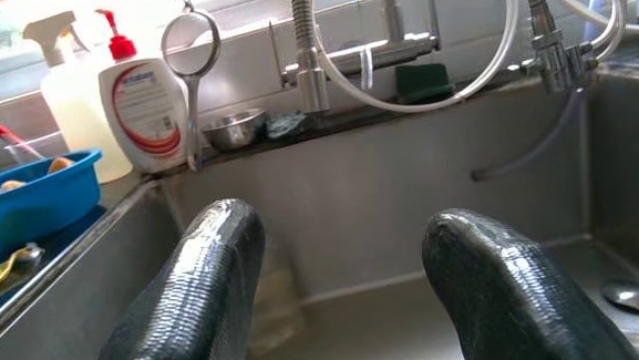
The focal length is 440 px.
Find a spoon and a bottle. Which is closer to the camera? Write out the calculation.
Spoon: pixel (627, 295), depth ~ 46.5 cm
Bottle: pixel (142, 93), depth ~ 51.2 cm
Comparison: 46.5 < 51.2
Closer to the camera: spoon
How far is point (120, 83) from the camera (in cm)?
50.5
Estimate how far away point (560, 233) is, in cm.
57.3
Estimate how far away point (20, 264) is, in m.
0.35
